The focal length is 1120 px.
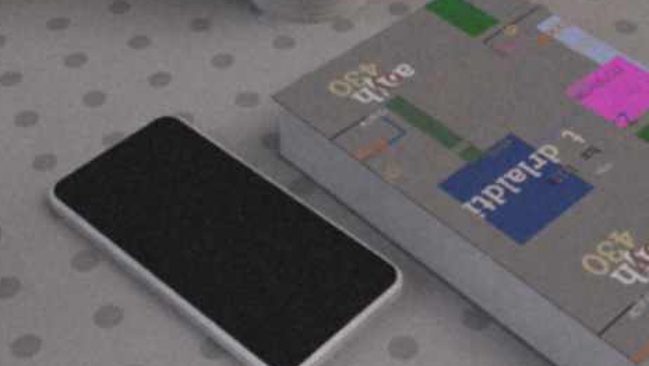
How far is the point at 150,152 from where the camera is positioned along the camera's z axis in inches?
18.89

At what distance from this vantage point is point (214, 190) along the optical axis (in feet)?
1.52

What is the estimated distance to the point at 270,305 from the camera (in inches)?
16.50

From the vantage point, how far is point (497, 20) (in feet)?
1.63

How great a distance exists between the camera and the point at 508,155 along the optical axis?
435mm

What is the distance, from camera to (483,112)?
1.487ft

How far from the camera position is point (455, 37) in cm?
48.9

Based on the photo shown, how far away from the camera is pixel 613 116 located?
0.45 metres

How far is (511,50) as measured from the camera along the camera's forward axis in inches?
18.93
